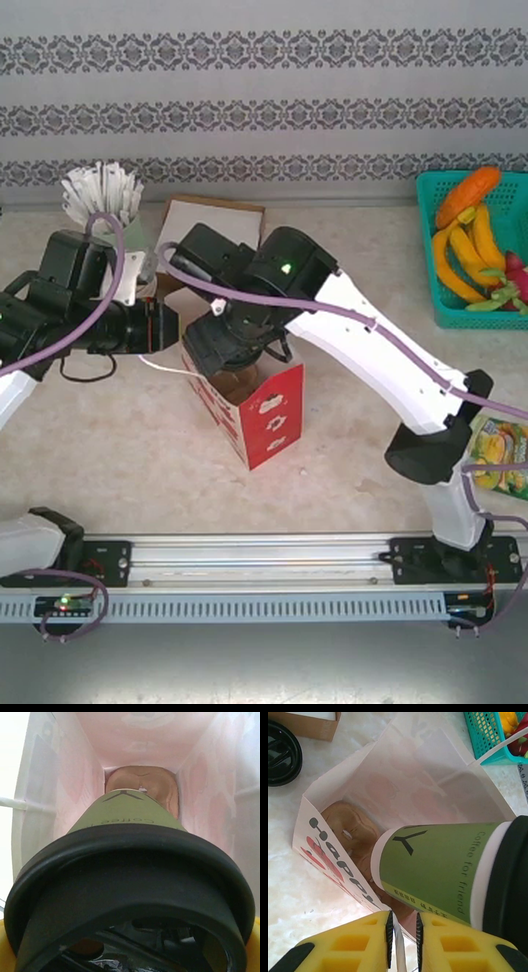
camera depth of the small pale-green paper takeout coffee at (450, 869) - 11.7 cm
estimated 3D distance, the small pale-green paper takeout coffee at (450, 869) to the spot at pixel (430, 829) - 4.2 cm
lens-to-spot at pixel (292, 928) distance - 31.8 cm
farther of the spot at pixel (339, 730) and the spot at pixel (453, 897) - the spot at pixel (339, 730)
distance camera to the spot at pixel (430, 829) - 15.1 cm
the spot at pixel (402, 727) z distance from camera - 18.8 cm
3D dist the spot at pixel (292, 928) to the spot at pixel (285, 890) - 5.7 cm
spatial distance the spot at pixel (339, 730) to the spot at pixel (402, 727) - 26.0 cm
